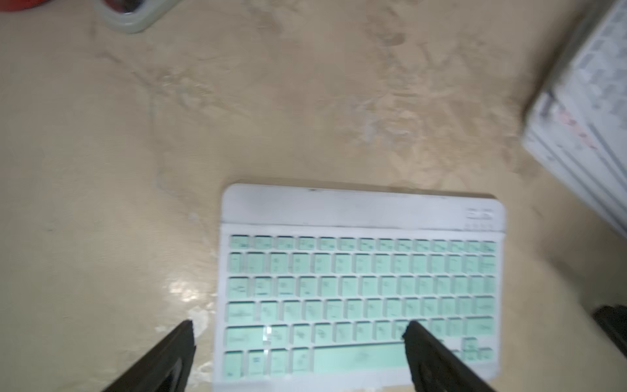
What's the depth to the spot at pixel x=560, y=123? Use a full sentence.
The camera is separated from the spot at pixel x=560, y=123 by 193 millimetres.
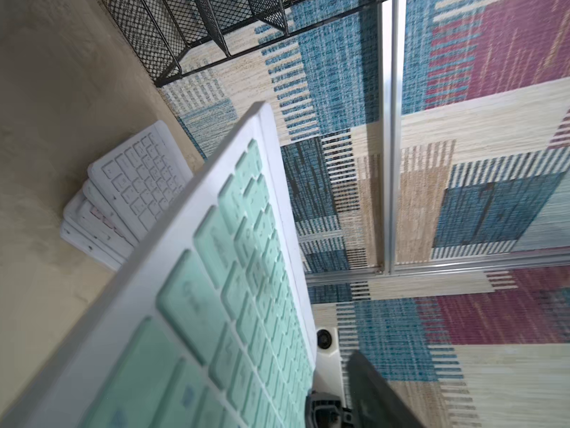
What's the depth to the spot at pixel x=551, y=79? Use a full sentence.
The camera is separated from the spot at pixel x=551, y=79 by 410 millimetres.
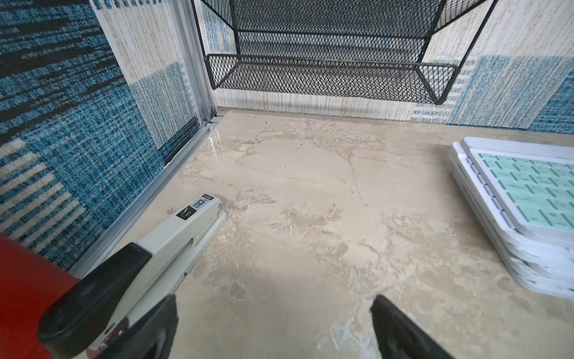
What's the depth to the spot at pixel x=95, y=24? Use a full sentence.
The camera is separated from the spot at pixel x=95, y=24 by 245 millimetres.
